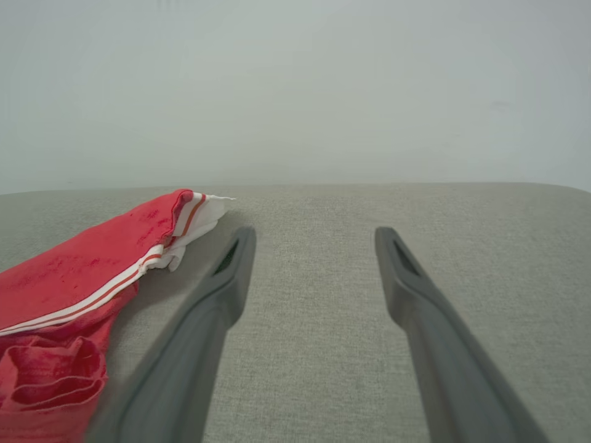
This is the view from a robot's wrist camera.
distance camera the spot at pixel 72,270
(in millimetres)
Approximately 261 millimetres.
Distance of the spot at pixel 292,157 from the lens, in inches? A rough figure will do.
Approximately 23 inches.
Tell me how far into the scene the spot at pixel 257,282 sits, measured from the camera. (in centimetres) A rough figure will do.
Approximately 28 centimetres.
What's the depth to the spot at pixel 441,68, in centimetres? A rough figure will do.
Approximately 47 centimetres.
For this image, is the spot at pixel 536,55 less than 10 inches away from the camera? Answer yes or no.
No.
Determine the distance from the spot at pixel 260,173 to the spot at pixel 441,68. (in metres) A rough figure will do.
Approximately 0.38 metres.
